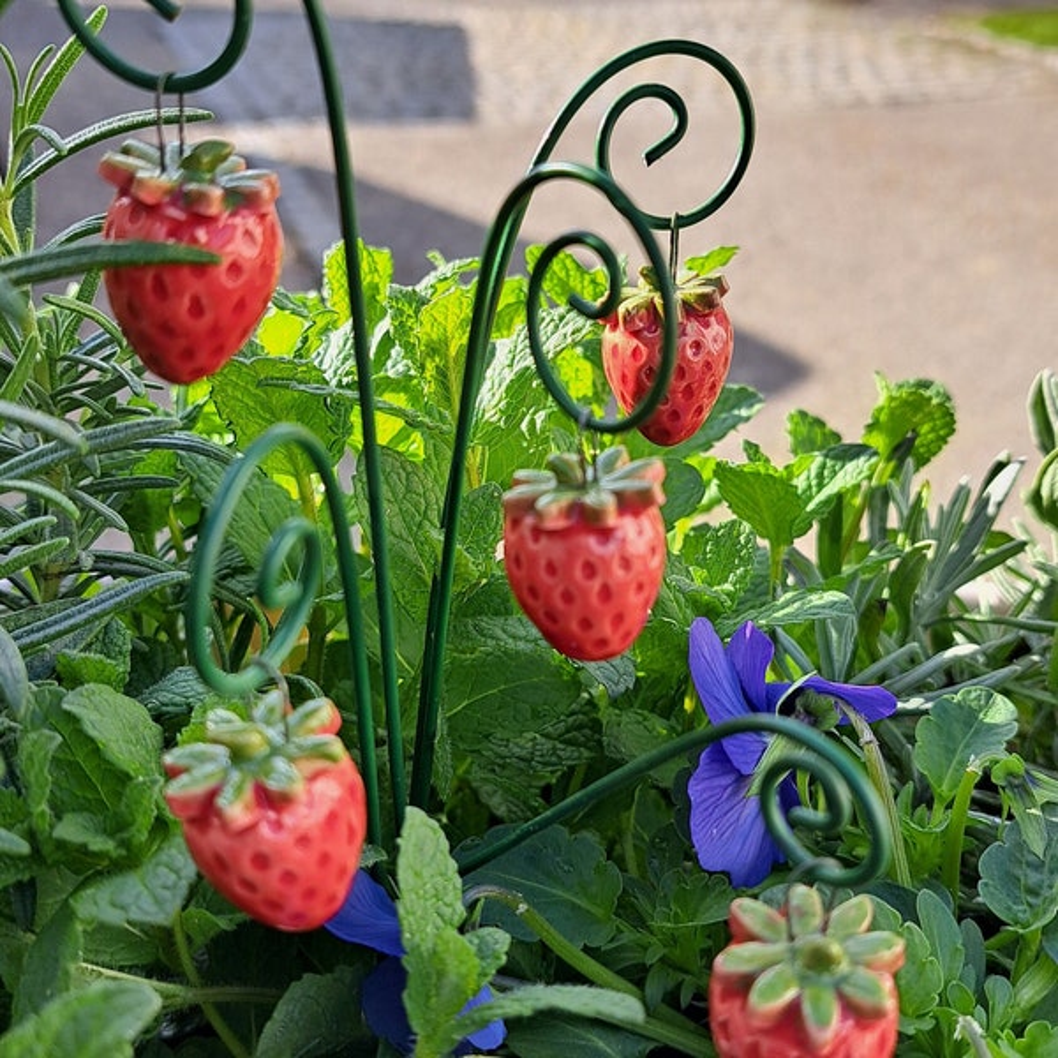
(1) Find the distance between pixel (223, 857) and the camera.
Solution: 17.2 inches
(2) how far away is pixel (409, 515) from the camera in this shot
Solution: 22.8 inches
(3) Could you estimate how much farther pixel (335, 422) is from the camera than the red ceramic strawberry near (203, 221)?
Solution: 6.2 inches
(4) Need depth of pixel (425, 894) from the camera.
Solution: 19.2 inches
